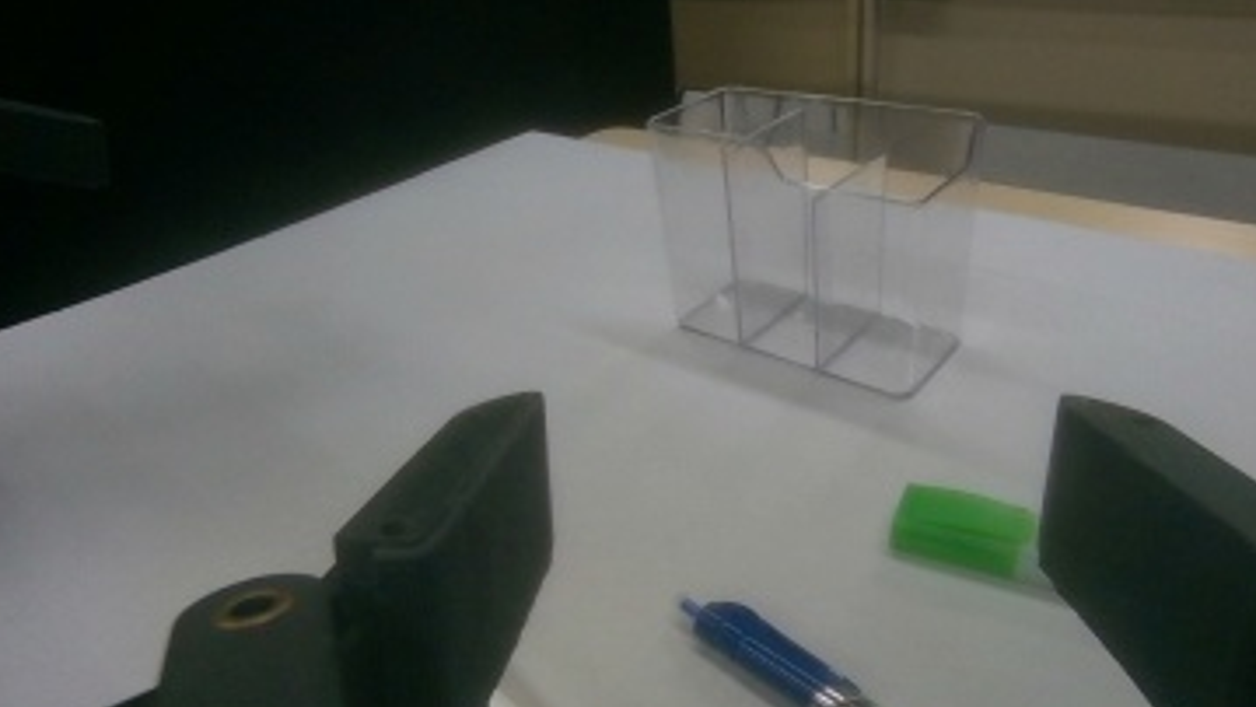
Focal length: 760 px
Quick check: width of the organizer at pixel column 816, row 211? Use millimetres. 130 millimetres
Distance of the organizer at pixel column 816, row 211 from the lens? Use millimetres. 290 millimetres
